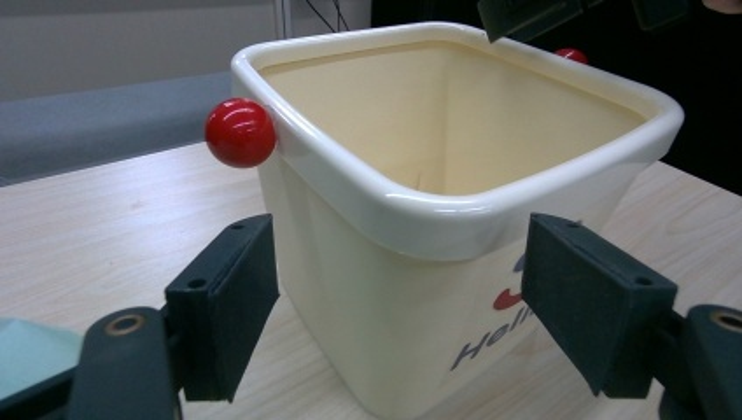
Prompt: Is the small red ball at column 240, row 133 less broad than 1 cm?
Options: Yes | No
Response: No

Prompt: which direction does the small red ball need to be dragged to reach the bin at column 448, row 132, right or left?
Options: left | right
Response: right

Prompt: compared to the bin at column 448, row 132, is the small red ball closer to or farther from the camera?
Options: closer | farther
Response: closer

